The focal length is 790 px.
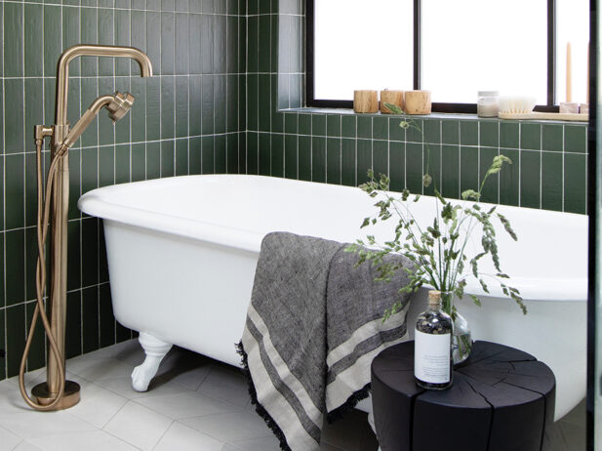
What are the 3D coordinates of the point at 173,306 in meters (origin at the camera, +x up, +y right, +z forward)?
(-0.28, -0.44, 2.70)

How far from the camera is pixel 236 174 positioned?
3781 millimetres

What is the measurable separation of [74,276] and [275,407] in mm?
1268

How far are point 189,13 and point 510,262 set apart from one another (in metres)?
1.76

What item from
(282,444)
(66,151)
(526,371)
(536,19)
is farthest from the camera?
(536,19)

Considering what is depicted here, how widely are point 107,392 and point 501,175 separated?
166 cm

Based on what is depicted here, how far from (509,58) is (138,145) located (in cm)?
157

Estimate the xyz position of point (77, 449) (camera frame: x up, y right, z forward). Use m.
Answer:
(-0.68, -0.68, 2.38)

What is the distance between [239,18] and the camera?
3717 millimetres

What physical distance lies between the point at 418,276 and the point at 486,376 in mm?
273

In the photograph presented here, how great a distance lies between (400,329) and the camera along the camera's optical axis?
1.98 metres

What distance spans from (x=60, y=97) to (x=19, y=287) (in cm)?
78

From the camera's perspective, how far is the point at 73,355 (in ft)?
10.4

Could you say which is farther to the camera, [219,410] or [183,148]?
[183,148]

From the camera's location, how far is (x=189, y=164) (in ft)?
11.6

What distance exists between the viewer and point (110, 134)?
3.19m

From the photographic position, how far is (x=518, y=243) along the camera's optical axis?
271 centimetres

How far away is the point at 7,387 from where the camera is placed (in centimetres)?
287

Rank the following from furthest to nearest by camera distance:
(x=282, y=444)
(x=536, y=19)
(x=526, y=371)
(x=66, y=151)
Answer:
(x=536, y=19)
(x=66, y=151)
(x=282, y=444)
(x=526, y=371)

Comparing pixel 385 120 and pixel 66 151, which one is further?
pixel 385 120

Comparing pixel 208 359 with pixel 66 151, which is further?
pixel 208 359

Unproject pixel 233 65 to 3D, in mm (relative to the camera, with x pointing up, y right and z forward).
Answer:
(755, -318, 3727)

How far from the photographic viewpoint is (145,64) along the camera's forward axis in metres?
2.70
